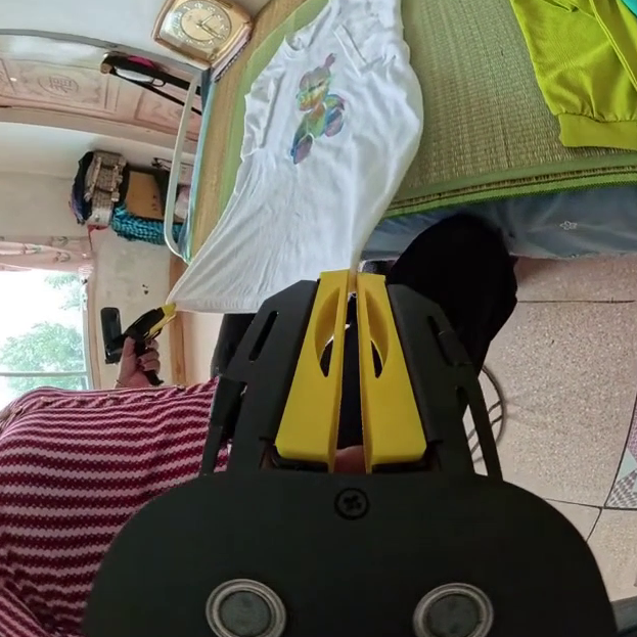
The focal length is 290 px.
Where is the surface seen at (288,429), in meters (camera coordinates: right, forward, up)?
(-0.008, 0.068, -0.027)

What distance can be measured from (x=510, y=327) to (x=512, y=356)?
94 millimetres

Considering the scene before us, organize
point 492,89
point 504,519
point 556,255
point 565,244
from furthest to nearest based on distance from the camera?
1. point 556,255
2. point 565,244
3. point 492,89
4. point 504,519

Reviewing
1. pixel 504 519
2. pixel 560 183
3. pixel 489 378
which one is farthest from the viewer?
pixel 489 378

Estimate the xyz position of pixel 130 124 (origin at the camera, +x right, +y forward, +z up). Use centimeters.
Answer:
(-157.5, 169.4, 146.6)

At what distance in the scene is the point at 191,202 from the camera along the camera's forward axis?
3.738 ft

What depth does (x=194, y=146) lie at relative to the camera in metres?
2.140

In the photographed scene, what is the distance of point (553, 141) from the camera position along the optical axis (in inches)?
8.32

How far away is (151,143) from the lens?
190.0 centimetres

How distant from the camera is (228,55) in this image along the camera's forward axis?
90.9cm

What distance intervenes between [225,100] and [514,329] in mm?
1393

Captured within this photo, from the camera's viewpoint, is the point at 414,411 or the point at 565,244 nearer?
the point at 414,411

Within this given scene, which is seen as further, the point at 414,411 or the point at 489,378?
the point at 489,378

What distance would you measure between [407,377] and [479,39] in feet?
1.657

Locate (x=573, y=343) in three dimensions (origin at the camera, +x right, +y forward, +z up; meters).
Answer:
(0.734, 0.628, -0.098)

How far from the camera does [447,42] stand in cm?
28.7

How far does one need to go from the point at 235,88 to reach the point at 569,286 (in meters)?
1.368

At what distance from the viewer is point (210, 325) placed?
2.695m

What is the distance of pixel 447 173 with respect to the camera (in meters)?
0.322

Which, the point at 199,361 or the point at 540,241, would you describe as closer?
the point at 540,241

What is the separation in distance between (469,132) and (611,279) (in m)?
0.674

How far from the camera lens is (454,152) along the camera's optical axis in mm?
311

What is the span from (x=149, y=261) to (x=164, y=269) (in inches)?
7.82
